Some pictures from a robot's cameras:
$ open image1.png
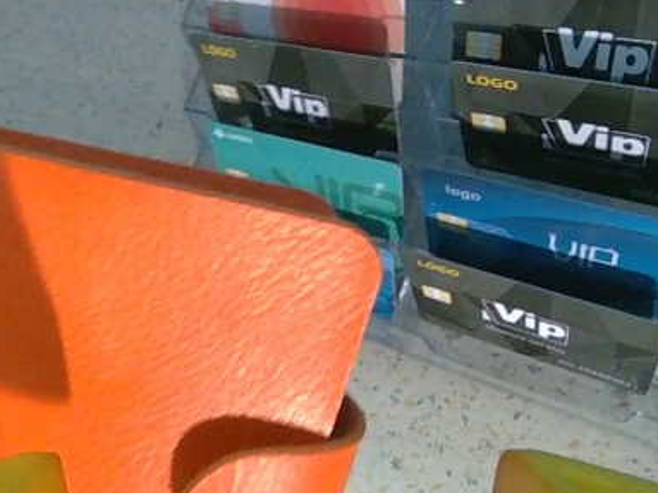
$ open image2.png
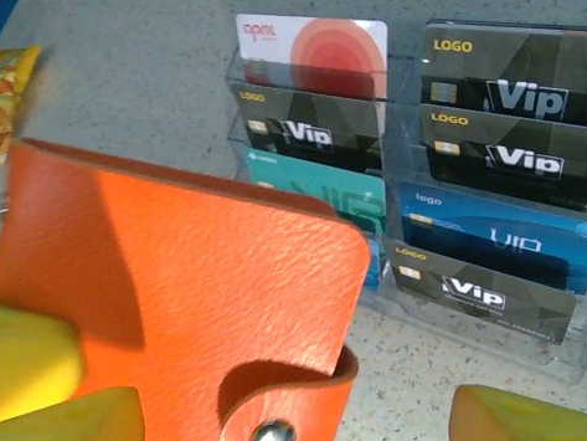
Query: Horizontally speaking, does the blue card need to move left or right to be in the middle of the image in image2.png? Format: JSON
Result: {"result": "left"}
